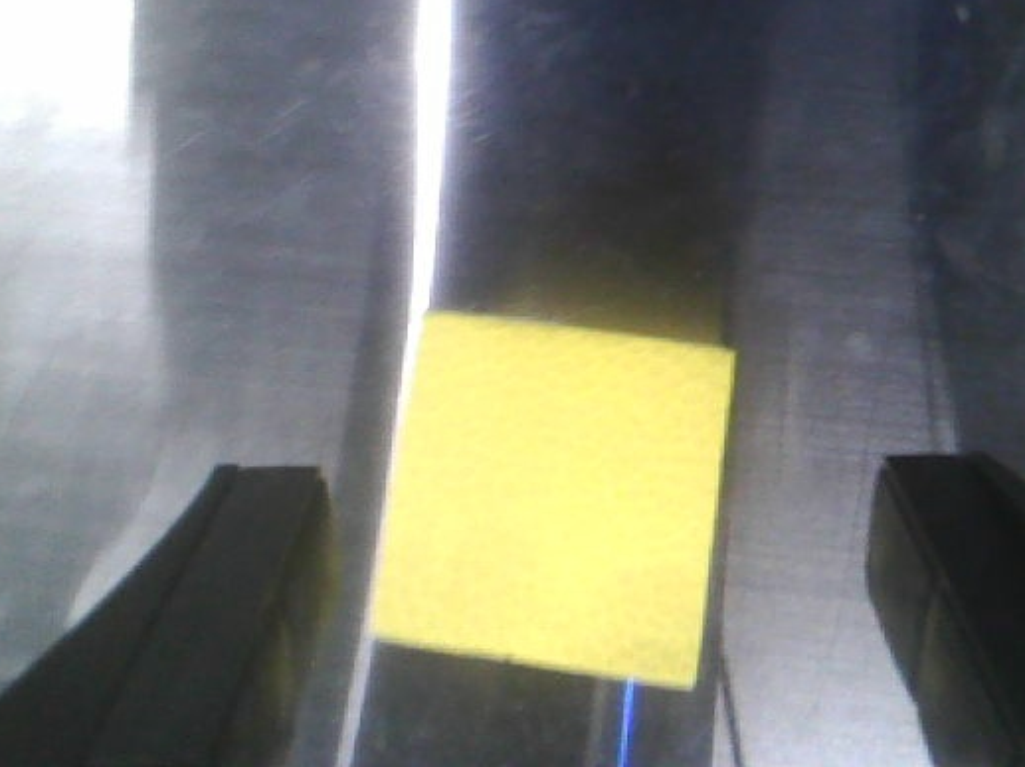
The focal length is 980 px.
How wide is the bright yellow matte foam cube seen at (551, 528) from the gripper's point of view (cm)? Roughly 5 cm.
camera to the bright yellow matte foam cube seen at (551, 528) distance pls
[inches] Roughly 6 in.
